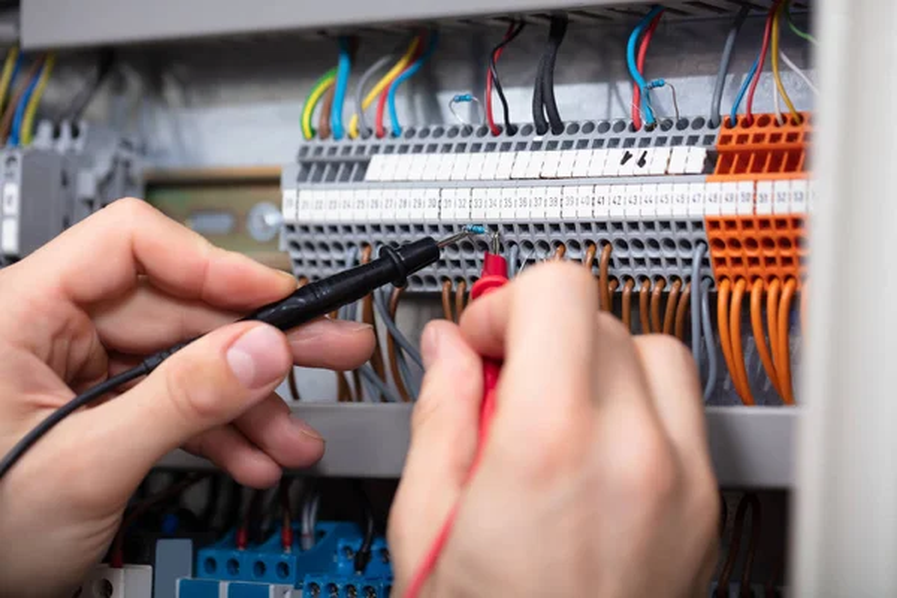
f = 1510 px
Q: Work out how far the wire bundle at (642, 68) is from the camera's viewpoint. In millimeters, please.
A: That's 548 mm.
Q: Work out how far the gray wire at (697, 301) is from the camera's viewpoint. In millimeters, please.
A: That's 511 mm.
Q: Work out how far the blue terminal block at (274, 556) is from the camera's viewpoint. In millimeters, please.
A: That's 542 mm.
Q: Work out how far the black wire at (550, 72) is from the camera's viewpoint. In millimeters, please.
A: That's 536 mm.
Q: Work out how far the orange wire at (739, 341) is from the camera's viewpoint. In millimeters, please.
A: That's 507 mm.
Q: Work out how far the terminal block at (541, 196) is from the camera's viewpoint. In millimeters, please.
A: That's 525 mm.
